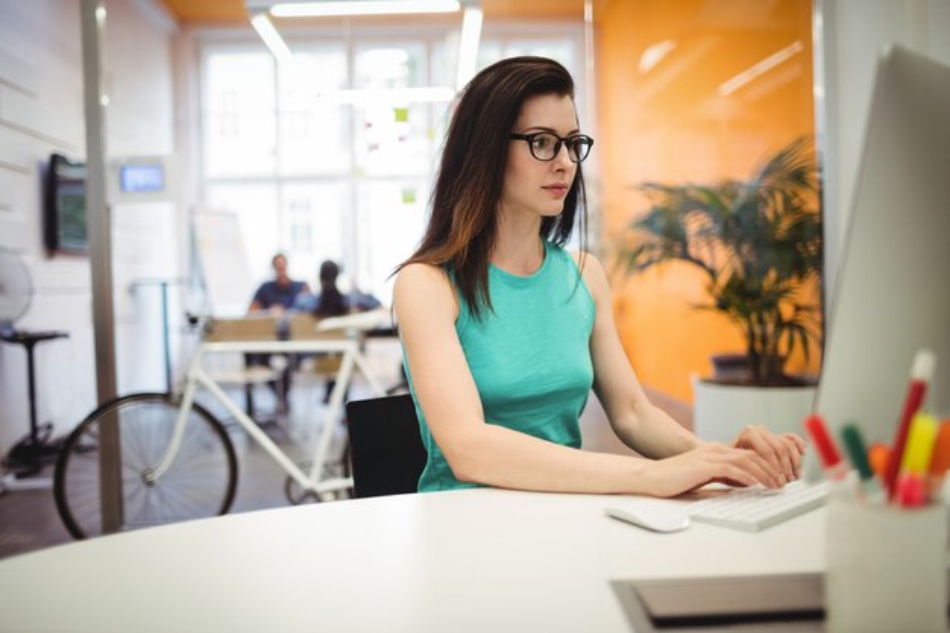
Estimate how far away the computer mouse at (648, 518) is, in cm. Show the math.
Edges: (606, 515), (690, 522)
Real size across the view ≈ 9.1 cm
Size in pixels = √((690 − 606)² + (522 − 515)²) = 84 px
Focal length ≈ 770 px
Distance = focal length × real size / size in pixels = 770 × 9.1 / 84 = 83.4 cm
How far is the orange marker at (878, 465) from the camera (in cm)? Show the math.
Edges: (888, 444), (881, 481)
Real size across the view ≈ 2.5 cm
Size in pixels = √((888 − 881)² + (481 − 444)²) = 38 px
Distance = focal length × real size / size in pixels = 770 × 2.5 / 38 = 50.7 cm
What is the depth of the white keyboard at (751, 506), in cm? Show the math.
Edges: (689, 516), (829, 492)
Real size across the view ≈ 16.5 cm
Size in pixels = √((829 − 689)² + (516 − 492)²) = 142 px
Distance = focal length × real size / size in pixels = 770 × 16.5 / 142 = 89.5 cm
